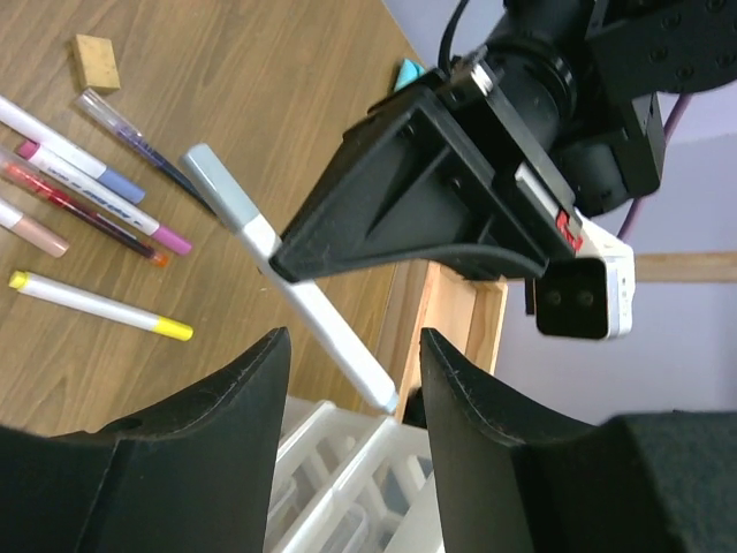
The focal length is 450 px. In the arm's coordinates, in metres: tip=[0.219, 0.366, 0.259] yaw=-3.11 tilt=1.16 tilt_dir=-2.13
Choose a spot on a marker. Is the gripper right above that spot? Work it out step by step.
Marker: at (31, 285)
Going straight down, the gripper lands at: (75, 311)
Gap right in the picture ≈ -0.025 m
Gap up in the picture ≈ 0.018 m
Picture right, in the arm's axes = (cos(yaw), sin(yaw)) = (cos(-3.11), sin(-3.11)) = (-1.000, -0.032)
Picture up, in the arm's axes = (-sin(yaw), cos(yaw)) = (0.032, -1.000)
Move = gap right × picture right + gap up × picture up = -0.025 × (-1.000, -0.032) + 0.018 × (0.032, -1.000) = (0.026, -0.017) m
New position = tip + move = (0.219, 0.366) + (0.026, -0.017) = (0.245, 0.349) m
Length of the move = √(0.026² + (-0.017)²) = 0.031 m
Lined up (within 0.02 m)? 0.031 ≥ 0.02, so no
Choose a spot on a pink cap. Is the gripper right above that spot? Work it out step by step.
Pink cap: at (165, 235)
Going straight down, the gripper lands at: (75, 311)
Gap right in the picture ≈ 0.059 m
Gap up in the picture ≈ 0.053 m
Picture right, in the arm's axes = (cos(yaw), sin(yaw)) = (cos(-3.11), sin(-3.11)) = (-1.000, -0.032)
Picture up, in the arm's axes = (-sin(yaw), cos(yaw)) = (0.032, -1.000)
Move = gap right × picture right + gap up × picture up = 0.059 × (-1.000, -0.032) + 0.053 × (0.032, -1.000) = (-0.057, -0.055) m
New position = tip + move = (0.219, 0.366) + (-0.057, -0.055) = (0.162, 0.311) m
Length of the move = √((-0.057)² + (-0.055)²) = 0.079 m
Lined up (within 0.02 m)? 0.079 ≥ 0.02, so no
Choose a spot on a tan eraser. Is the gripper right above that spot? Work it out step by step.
Tan eraser: at (96, 68)
Going straight down, the gripper lands at: (75, 311)
Gap right in the picture ≈ 0.010 m
Gap up in the picture ≈ 0.162 m
Picture right, in the arm's axes = (cos(yaw), sin(yaw)) = (cos(-3.11), sin(-3.11)) = (-1.000, -0.032)
Picture up, in the arm's axes = (-sin(yaw), cos(yaw)) = (0.032, -1.000)
Move = gap right × picture right + gap up × picture up = 0.010 × (-1.000, -0.032) + 0.162 × (0.032, -1.000) = (-0.005, -0.162) m
New position = tip + move = (0.219, 0.366) + (-0.005, -0.162) = (0.214, 0.204) m
Length of the move = √((-0.005)² + (-0.162)²) = 0.162 m
Lined up (within 0.02 m)? 0.162 ≥ 0.02, so no
